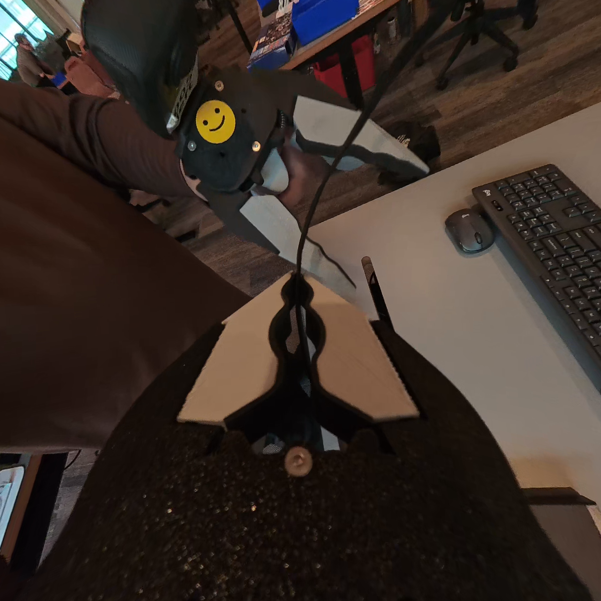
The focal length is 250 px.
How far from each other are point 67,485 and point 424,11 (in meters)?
4.23

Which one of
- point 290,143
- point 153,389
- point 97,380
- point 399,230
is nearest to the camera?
point 153,389

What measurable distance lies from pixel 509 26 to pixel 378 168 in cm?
130.4

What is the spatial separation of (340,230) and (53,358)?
56.4 centimetres

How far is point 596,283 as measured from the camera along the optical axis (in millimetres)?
361

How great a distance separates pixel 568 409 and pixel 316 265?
1.396 ft

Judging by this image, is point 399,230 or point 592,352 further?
point 399,230

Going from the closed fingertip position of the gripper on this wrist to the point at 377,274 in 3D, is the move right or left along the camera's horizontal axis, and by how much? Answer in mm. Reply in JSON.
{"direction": "right", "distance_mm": 166}

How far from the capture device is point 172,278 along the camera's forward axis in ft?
1.23

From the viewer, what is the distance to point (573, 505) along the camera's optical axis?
0.939 ft

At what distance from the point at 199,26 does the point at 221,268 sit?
598.9 cm

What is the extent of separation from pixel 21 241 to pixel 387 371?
35.7 cm

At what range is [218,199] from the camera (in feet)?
0.57

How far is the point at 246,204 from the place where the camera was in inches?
6.90

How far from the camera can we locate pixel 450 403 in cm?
6.8

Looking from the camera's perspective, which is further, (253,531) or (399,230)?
(399,230)

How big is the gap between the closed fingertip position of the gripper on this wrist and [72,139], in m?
0.36

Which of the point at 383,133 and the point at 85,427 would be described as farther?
the point at 85,427

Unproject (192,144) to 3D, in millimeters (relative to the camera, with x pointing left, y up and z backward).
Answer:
(71, 103, -166)

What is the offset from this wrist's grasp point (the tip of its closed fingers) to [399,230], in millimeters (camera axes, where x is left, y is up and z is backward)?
(-220, 142, -409)

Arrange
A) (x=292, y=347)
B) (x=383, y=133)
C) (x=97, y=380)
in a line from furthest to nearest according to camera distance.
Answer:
1. (x=292, y=347)
2. (x=97, y=380)
3. (x=383, y=133)

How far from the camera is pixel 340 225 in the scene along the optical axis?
63.7 centimetres

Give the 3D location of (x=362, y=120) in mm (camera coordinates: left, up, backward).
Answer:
(-37, 107, -149)

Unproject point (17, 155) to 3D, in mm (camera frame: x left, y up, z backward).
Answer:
(300, 154, -267)

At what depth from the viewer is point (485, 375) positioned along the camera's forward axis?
39.6 centimetres

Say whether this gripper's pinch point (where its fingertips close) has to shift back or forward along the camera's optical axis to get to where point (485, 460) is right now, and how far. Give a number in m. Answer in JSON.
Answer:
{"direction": "back", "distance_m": 0.097}

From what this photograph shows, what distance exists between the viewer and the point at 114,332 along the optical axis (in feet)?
0.96
